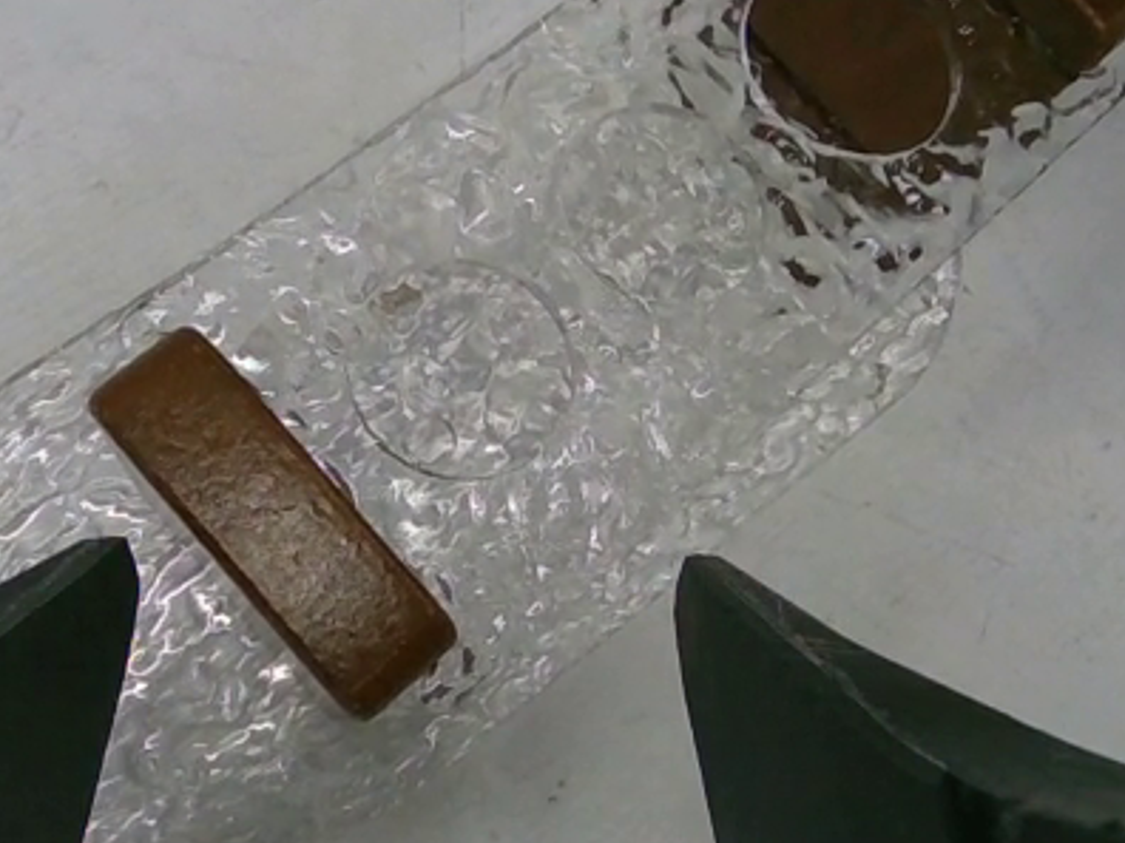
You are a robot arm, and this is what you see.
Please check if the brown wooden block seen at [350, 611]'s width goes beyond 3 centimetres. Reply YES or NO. NO
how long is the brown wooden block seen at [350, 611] 5.8 centimetres
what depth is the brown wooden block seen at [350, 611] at 14.8 centimetres
